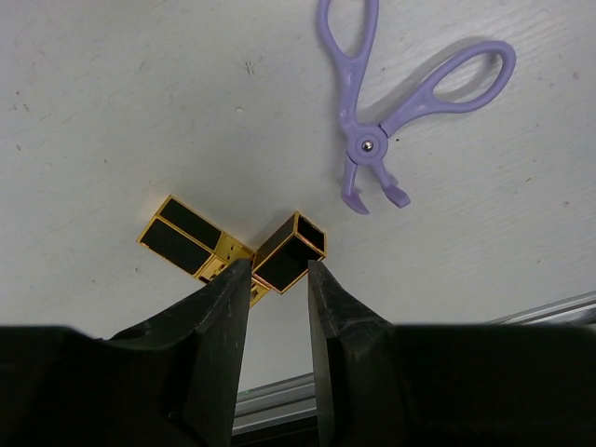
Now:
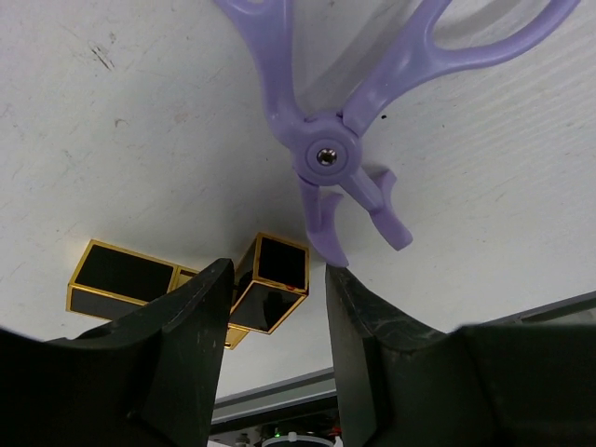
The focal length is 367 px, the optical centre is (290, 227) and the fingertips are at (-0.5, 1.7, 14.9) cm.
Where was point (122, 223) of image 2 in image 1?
[201, 185]
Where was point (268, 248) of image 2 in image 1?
[301, 221]
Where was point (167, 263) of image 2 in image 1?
[217, 227]
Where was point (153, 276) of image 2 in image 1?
[207, 233]
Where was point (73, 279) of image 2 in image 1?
[148, 225]
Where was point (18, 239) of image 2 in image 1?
[113, 184]
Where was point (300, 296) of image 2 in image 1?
[319, 256]
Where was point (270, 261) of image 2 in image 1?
[303, 228]
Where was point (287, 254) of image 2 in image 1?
[312, 230]
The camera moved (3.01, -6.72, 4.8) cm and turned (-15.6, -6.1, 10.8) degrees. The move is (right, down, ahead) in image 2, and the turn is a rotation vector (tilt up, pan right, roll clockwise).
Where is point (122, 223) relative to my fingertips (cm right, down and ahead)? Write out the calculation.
Same point in image 1: (201, 185)
Lens distortion: small
With the camera's turn undone = (201, 185) rotated by (15.6, 6.1, -10.8) degrees = (221, 96)
Disparity in y = 96 - 223 = -127 px
Pixels from centre = 96 - 227 = -131 px
Depth = (focal length · move down - pixels from centre · move ahead) / disparity = (367 · (-6.72) - (-131) · 4.8) / (-127) = (-2466.24 - (-628.8)) / (-127) = -1837.44 / (-127) = 14.5 cm
Right of the camera = (x - centre x) · depth / focal length = (122 - 290) · 14.5 / 367 = -6.6 cm
Down from the camera = (y - centre y) · depth / focal length = (223 - 227) · 14.5 / 367 = -0.2 cm
Offset = (right, down, depth) - fingertips = (-6.6, -0.2, 14.5) - (-0.5, 1.7, 14.9) = (-6.1, -1.9, -0.4) cm
Between the fingers? no
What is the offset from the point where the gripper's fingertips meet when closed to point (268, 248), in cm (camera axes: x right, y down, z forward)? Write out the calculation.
Same point in image 1: (301, 221)
Lens distortion: small
With the camera's turn undone = (301, 221) rotated by (15.6, 6.1, -10.8) degrees = (331, 112)
Disparity in y = 112 - 248 = -136 px
Pixels from centre = 112 - 227 = -115 px
Depth = (focal length · move down - pixels from centre · move ahead) / disparity = (367 · (-6.72) - (-115) · 4.8) / (-136) = (-2466.24 - (-552)) / (-136) = -1914.24 / (-136) = 14.1 cm
Right of the camera = (x - centre x) · depth / focal length = (268 - 290) · 14.1 / 367 = -0.8 cm
Down from the camera = (y - centre y) · depth / focal length = (248 - 227) · 14.1 / 367 = 0.8 cm
Offset = (right, down, depth) - fingertips = (-0.8, 0.8, 14.1) - (-0.5, 1.7, 14.9) = (-0.3, -0.9, -0.8) cm
Between the fingers? maybe
